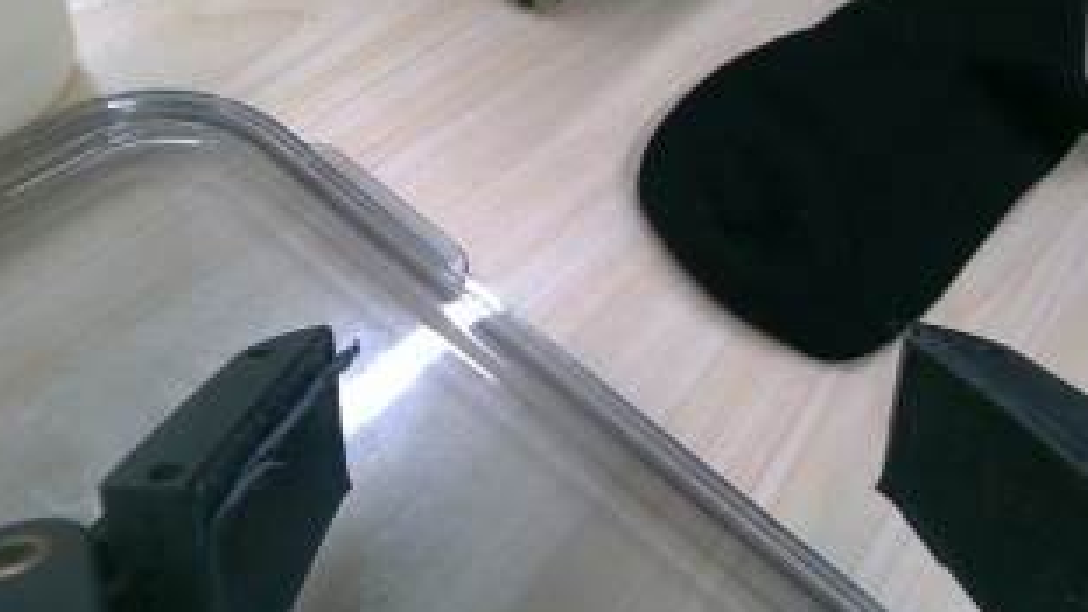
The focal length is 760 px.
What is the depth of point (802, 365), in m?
0.16
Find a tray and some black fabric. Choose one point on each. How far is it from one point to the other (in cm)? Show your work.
Tray: at (561, 592), depth ≈ 12.7 cm
Black fabric: at (844, 159), depth ≈ 20.0 cm
Offset in the image plane ≈ 11.7 cm
Depth offset = 20.0 - 12.7 = 7.3 cm
Total distance = √(offset in the image plane² + depth offset²) = √(11.7² + 7.3²) = 13.8 cm
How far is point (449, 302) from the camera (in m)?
0.15
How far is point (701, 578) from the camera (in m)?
0.13
